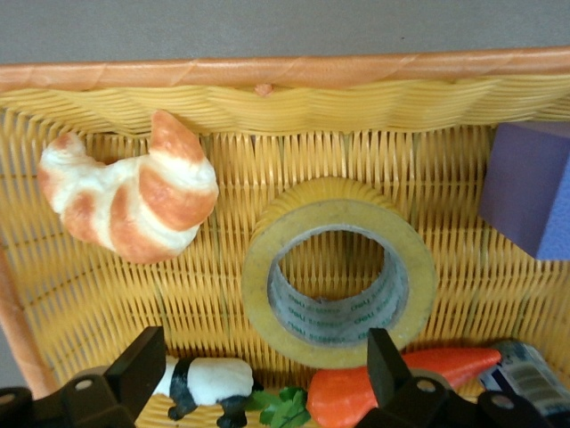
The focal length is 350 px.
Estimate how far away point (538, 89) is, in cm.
16.1
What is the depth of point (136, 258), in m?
0.198
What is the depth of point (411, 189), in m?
0.224
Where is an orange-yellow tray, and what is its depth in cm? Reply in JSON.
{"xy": [285, 71], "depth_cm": 15.0}
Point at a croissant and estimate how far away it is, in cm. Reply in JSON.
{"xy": [134, 201], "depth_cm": 18.6}
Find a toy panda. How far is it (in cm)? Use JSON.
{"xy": [205, 383], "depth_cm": 24.8}
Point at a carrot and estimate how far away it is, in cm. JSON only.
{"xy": [343, 397], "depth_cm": 24.7}
